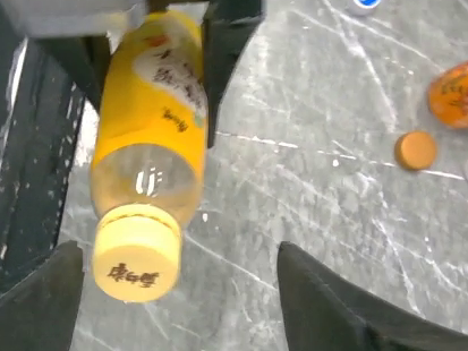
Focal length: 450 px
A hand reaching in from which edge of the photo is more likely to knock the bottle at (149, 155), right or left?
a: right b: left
b
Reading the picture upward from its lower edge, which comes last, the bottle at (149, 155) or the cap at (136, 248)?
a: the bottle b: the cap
a
